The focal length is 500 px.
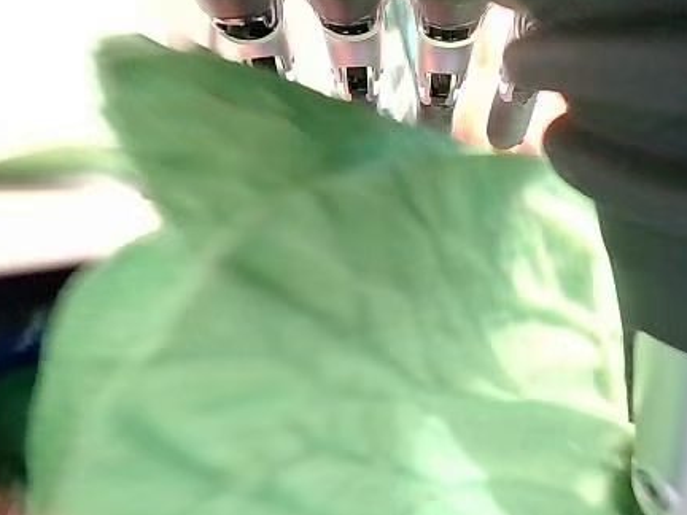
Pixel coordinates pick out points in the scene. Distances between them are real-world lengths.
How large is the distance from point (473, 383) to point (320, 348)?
1.37 inches

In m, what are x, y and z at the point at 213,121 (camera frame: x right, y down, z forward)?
(-0.029, -0.030, 0.115)

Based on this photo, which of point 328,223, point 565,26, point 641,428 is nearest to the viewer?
point 565,26

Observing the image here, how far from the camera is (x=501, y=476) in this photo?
4.11 inches

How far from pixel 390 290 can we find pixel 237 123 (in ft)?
0.166

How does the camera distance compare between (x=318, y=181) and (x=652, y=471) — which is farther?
(x=318, y=181)

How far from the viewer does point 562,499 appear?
102mm

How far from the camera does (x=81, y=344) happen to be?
0.118 metres

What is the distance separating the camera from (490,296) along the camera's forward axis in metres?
0.108

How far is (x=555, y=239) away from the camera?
4.20 inches

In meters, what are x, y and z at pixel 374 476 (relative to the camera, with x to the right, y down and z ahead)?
(0.007, 0.048, 0.109)

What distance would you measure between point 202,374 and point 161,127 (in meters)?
0.055

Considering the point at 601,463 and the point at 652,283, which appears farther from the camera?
the point at 601,463

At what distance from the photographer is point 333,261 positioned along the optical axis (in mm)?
108

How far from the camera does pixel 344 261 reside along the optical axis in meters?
0.107

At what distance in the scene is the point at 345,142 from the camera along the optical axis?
110 mm

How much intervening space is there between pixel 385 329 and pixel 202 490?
5.1 centimetres

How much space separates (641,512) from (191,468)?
9.0 centimetres

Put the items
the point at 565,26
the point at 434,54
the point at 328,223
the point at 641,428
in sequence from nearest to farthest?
the point at 565,26
the point at 641,428
the point at 328,223
the point at 434,54

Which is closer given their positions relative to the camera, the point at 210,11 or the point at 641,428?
the point at 641,428

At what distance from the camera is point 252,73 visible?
0.118 m

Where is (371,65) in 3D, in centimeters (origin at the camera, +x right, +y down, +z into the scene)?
(0.8, -5.5, 14.1)
